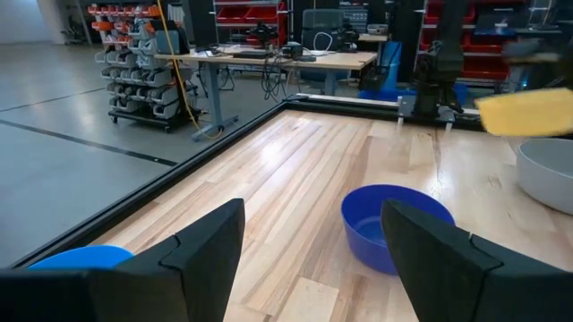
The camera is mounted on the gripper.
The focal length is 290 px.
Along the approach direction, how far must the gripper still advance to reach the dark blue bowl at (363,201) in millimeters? 231 mm
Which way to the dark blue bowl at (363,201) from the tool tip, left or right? right
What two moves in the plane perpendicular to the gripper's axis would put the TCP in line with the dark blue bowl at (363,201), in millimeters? right: 82 mm and down: 114 mm
